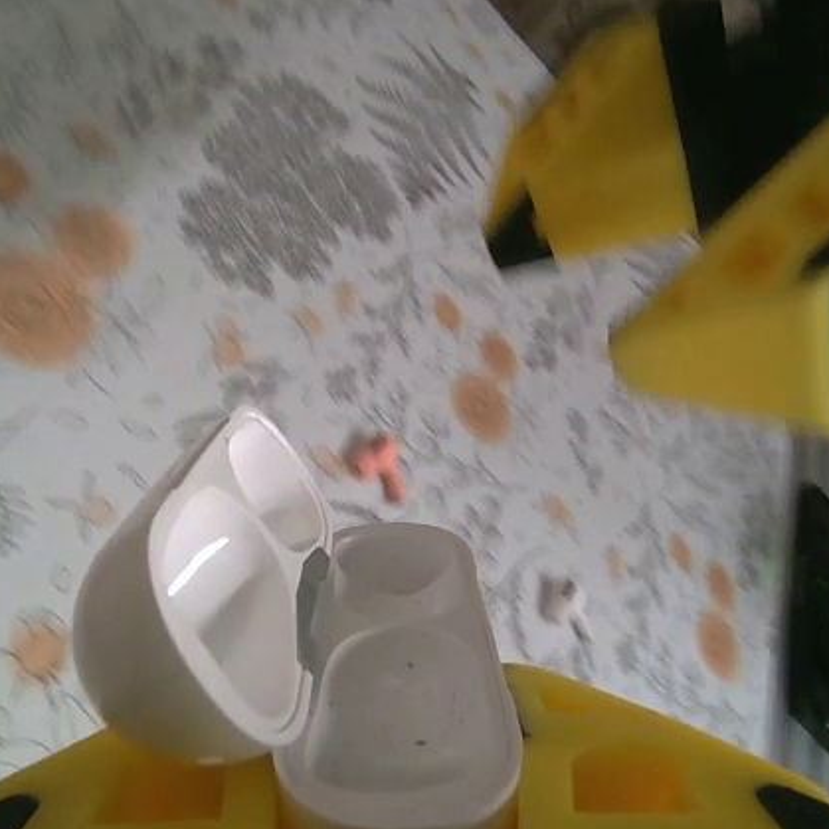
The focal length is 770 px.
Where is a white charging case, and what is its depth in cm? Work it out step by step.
Pixel: (240, 632)
Edge pixels: (137, 509), (510, 821)
Span in pixels = √((510 - 137)² + (821 - 509)²) = 486 px
Real span ≈ 4.0 cm
Depth = focal length · real span / span in pixels = 770 · 4.0 / 486 = 6.3 cm
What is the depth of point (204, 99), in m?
0.37
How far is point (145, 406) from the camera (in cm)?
28.6
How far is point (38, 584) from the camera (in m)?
0.24
